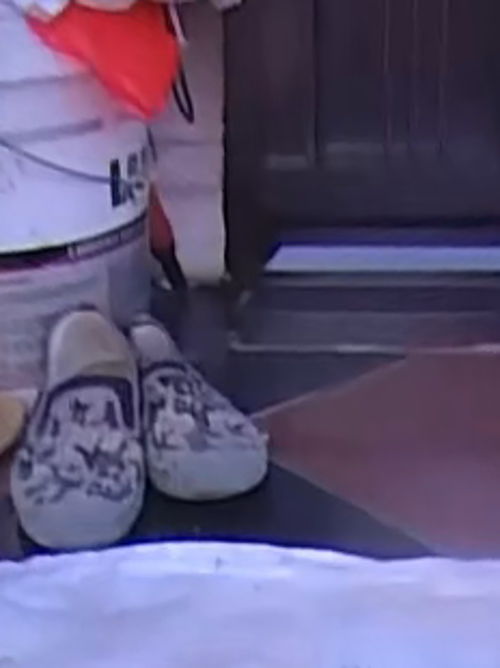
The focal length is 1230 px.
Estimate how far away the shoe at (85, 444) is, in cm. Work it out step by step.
Edges: (75, 310), (75, 551)
True span parallel to the image plane ≈ 19.0 cm
Span in the image = 551 - 310 = 241 px
Depth = focal length * true span / span in the image = 1230 * 19.0 / 241 = 97.0 cm
